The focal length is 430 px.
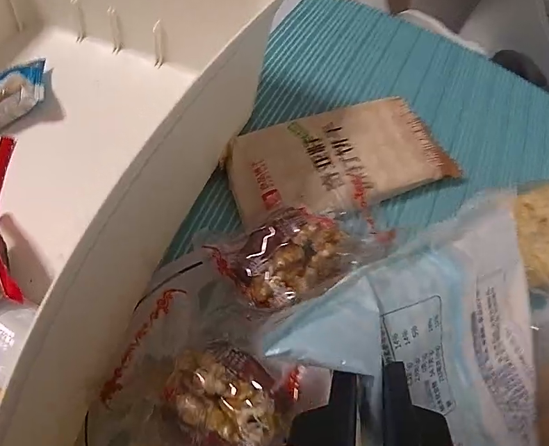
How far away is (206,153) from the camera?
0.196 m

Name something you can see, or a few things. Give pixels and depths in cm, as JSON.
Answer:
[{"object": "beige packet", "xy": [334, 160], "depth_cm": 22.4}, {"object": "white bin", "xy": [197, 124], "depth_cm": 16.7}]

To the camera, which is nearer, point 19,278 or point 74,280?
point 74,280

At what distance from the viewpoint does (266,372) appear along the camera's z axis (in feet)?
0.543

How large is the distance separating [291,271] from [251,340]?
1.34 inches

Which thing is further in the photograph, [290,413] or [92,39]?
[92,39]

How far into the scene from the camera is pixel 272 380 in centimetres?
16.4

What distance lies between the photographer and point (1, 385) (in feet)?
0.509

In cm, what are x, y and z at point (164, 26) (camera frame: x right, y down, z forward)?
(-7.1, -11.9, 23.6)

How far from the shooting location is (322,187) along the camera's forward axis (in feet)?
0.710

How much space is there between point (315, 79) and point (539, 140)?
169 mm

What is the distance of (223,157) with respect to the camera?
0.223m

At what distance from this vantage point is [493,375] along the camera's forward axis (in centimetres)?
14.2

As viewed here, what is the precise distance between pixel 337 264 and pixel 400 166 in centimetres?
7.5

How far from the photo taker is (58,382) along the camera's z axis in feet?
0.426

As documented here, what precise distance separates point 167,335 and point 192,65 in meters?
0.162

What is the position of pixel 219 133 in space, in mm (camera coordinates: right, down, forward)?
(-27, -43, 202)

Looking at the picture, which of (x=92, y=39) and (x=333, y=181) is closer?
(x=333, y=181)
